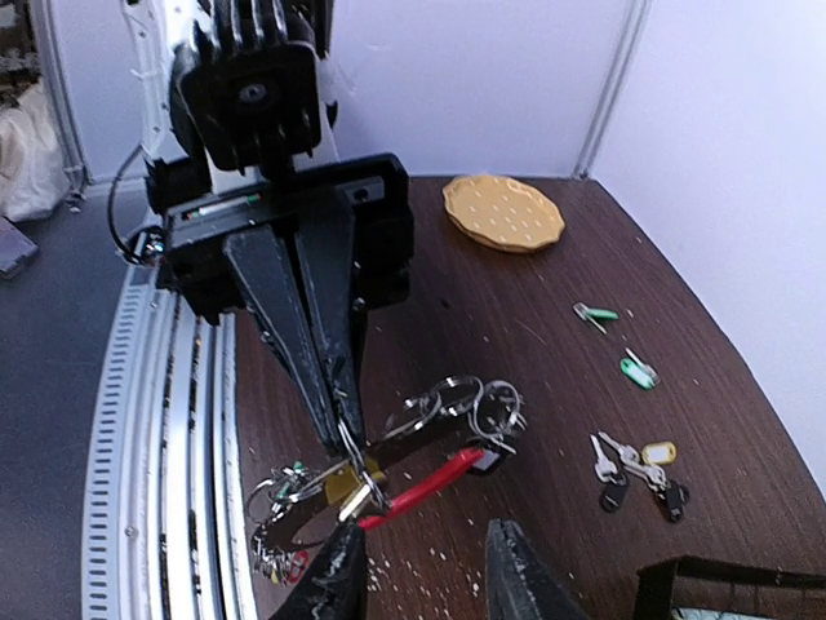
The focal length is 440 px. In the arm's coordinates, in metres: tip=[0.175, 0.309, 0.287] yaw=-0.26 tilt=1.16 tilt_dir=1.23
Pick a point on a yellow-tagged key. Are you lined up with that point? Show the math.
Yellow-tagged key: at (661, 452)
Going straight down, the gripper lands at: (367, 607)
Offset right in the image ≈ 0.317 m
Offset up in the image ≈ 0.141 m
Image right, in the arm's axes = (cos(yaw), sin(yaw)) = (cos(-0.26), sin(-0.26)) = (0.966, -0.257)
Image up, in the arm's axes = (-sin(yaw), cos(yaw)) = (0.257, 0.966)
Move = offset right × image right + offset up × image up = 0.317 × (0.966, -0.257) + 0.141 × (0.257, 0.966) = (0.342, 0.055) m
Goal = tip + move = (0.175, 0.309) + (0.342, 0.055) = (0.517, 0.364) m
Distance to move = √(0.342² + 0.055²) = 0.346 m
Lined up (within 0.02 m)? 0.346 ≥ 0.02, so no
